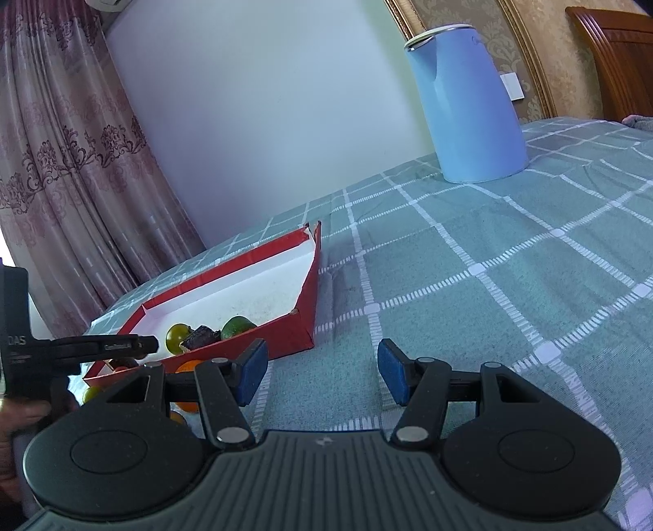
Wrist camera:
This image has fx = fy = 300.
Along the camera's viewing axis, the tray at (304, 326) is nine inches out.
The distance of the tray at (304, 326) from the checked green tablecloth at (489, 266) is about six inches.
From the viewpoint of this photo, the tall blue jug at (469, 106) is thirteen inches away.
